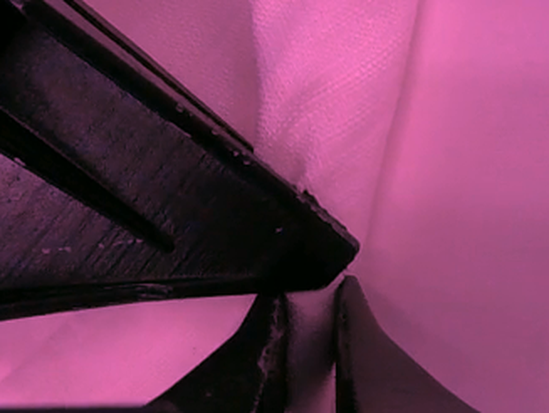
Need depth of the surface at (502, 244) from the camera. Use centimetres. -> Approximately 13.3 centimetres.
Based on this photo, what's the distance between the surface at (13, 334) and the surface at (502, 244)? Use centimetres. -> Approximately 15.7 centimetres.
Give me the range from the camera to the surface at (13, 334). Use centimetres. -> Approximately 21.5 centimetres.
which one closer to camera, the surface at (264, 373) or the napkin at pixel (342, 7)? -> The surface at (264, 373).
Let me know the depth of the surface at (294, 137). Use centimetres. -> Approximately 14.2 centimetres.
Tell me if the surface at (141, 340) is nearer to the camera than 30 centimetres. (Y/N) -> Y.
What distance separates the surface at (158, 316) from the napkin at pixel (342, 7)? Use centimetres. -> Approximately 9.7 centimetres.
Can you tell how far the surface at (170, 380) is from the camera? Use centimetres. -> Approximately 18.3 centimetres.
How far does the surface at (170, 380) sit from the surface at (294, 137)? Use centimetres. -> Approximately 8.2 centimetres.
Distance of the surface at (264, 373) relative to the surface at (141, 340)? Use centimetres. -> Approximately 10.2 centimetres.
